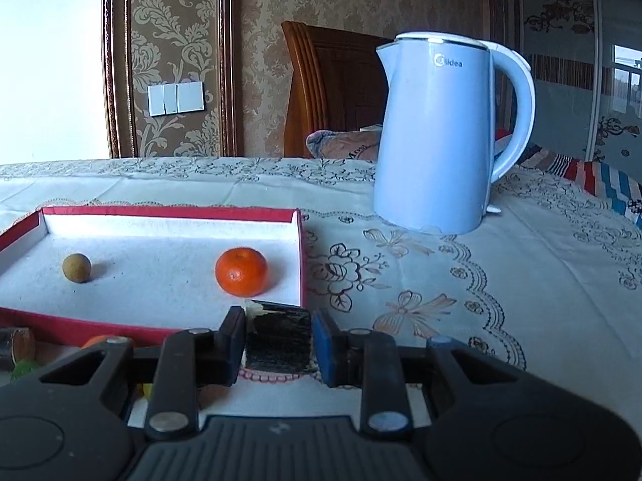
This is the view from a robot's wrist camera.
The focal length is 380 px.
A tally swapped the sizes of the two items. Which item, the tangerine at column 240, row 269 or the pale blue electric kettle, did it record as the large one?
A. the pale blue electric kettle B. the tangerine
B.
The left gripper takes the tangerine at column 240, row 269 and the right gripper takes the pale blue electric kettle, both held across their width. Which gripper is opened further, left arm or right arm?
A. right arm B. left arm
A.
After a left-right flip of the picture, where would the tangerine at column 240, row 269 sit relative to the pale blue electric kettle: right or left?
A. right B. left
A.
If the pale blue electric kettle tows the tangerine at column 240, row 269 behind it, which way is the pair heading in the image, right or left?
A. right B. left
A.
